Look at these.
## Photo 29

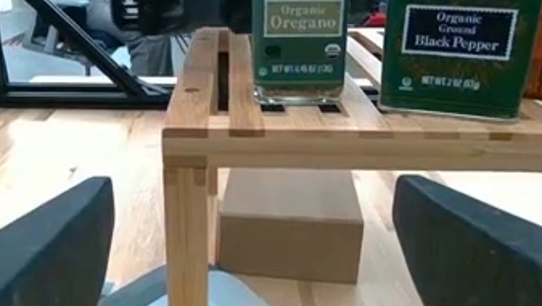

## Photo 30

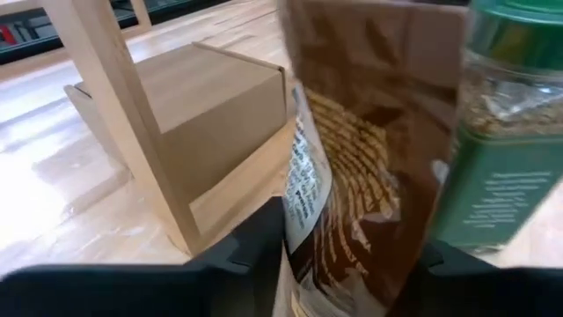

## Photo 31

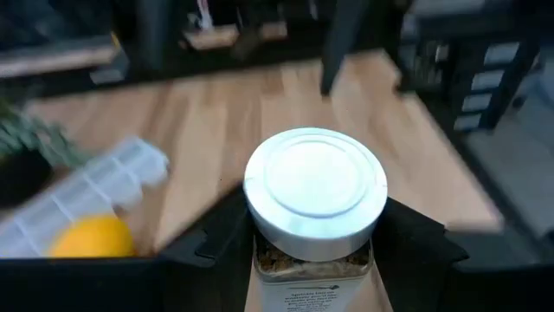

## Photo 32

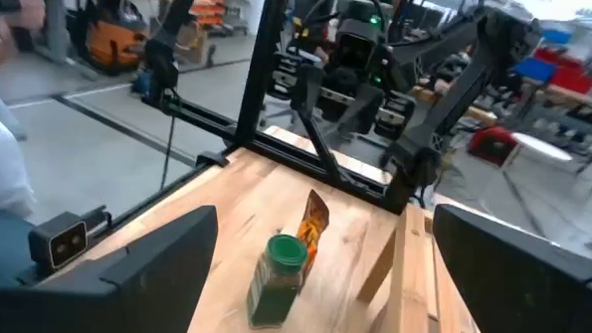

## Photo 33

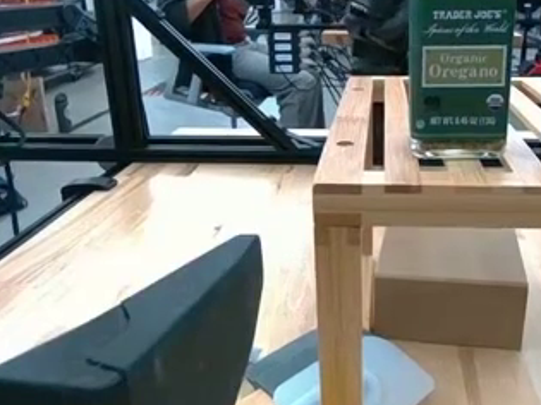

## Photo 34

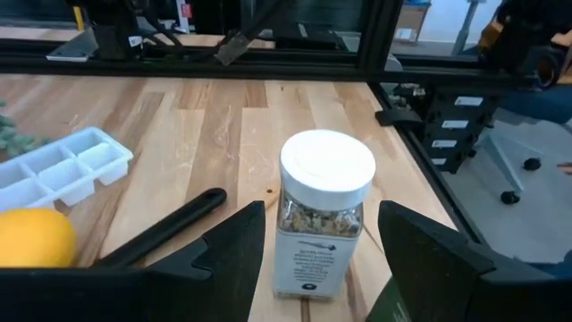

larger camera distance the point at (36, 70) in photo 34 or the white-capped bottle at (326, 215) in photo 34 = the point at (36, 70) in photo 34
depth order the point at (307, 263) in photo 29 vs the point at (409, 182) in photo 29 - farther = the point at (307, 263) in photo 29
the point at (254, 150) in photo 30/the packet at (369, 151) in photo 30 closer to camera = the packet at (369, 151) in photo 30
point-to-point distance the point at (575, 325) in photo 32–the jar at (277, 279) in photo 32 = 11.5 inches
